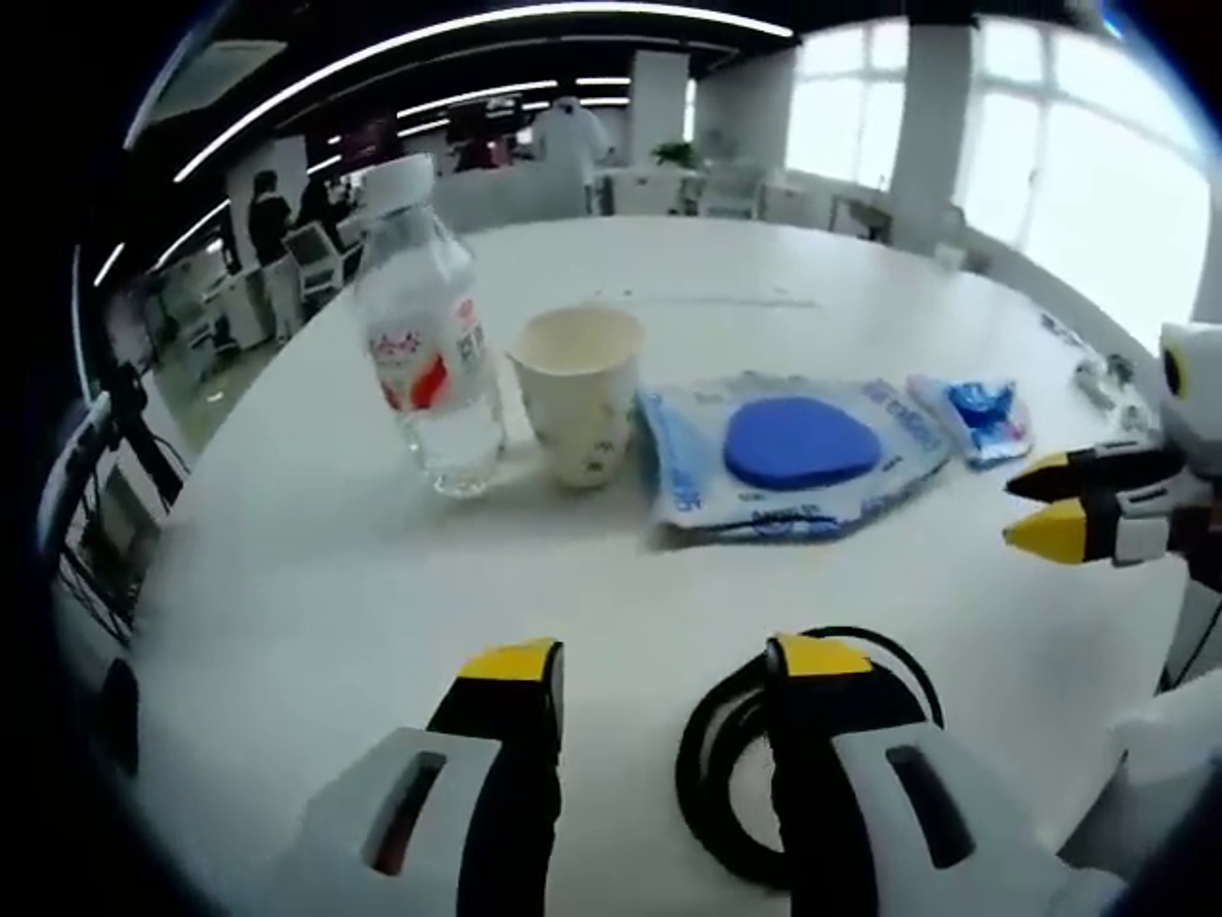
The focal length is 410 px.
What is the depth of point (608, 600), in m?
0.17
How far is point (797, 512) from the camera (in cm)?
20.1
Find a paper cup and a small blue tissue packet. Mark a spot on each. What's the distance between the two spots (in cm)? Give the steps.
Paper cup: at (575, 354), depth ≈ 21.3 cm
Small blue tissue packet: at (766, 457), depth ≈ 22.5 cm
Gap across the image ≈ 12.1 cm
Depth gap = 22.5 − 21.3 = 1.2 cm
Straight-line distance = √(gap across the image² + depth gap²) = √(12.1² + 1.2²) = 12.2 cm
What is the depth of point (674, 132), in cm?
383.1
